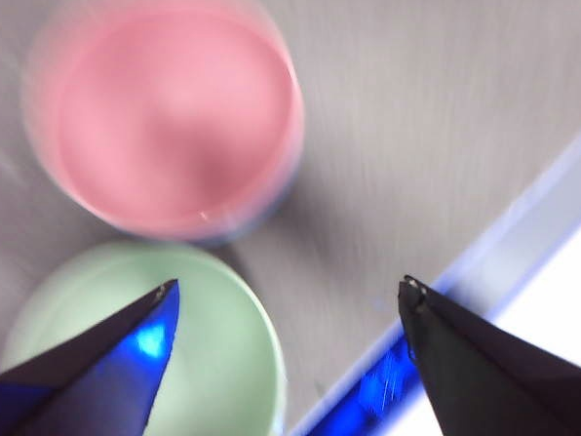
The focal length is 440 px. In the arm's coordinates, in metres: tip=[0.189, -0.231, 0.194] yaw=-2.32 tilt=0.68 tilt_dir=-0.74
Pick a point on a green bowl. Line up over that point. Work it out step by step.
Green bowl: at (205, 357)
Where the gripper would land: (293, 325)
Offset right in the picture ≈ -0.061 m
Offset up in the picture ≈ -0.021 m
Picture right, in the arm's axes = (cos(yaw), sin(yaw)) = (cos(-2.32), sin(-2.32)) = (-0.681, -0.732)
Picture up, in the arm's axes = (-sin(yaw), cos(yaw)) = (0.732, -0.681)
Move = offset right × picture right + offset up × picture up = -0.061 × (-0.681, -0.732) + (-0.021) × (0.732, -0.681) = (0.026, 0.059) m
Target = tip + move = (0.189, -0.231) + (0.026, 0.059) = (0.215, -0.172) m
Length of the move = √(0.026² + 0.059²) = 0.064 m
Lined up already (within 0.02 m)? 0.064 ≥ 0.02, so no
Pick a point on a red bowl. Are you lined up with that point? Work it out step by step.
Red bowl: at (170, 114)
Where the gripper would land: (293, 325)
Offset right in the picture ≈ -0.089 m
Offset up in the picture ≈ 0.147 m
Picture right, in the arm's axes = (cos(yaw), sin(yaw)) = (cos(-2.32), sin(-2.32)) = (-0.681, -0.732)
Picture up, in the arm's axes = (-sin(yaw), cos(yaw)) = (0.732, -0.681)
Move = offset right × picture right + offset up × picture up = -0.089 × (-0.681, -0.732) + 0.147 × (0.732, -0.681) = (0.168, -0.035) m
Target = tip + move = (0.189, -0.231) + (0.168, -0.035) = (0.357, -0.266) m
Length of the move = √(0.168² + (-0.035)²) = 0.172 m
Lined up (within 0.02 m)? 0.172 ≥ 0.02, so no
